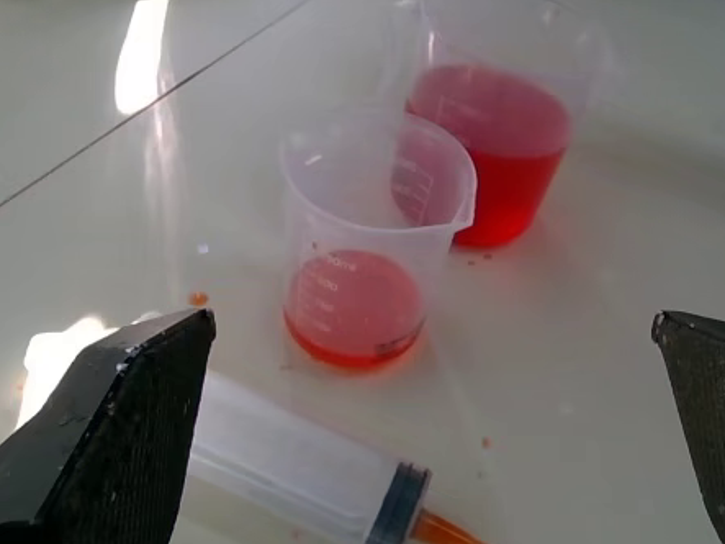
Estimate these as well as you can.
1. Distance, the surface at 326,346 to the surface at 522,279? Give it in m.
about 0.119 meters
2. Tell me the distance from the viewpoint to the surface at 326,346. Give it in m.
about 0.278 meters
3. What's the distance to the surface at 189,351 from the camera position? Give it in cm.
about 9.0 centimeters
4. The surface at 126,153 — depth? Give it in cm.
about 37.3 centimeters
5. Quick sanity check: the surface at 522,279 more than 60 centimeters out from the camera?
no
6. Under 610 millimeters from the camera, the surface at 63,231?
yes
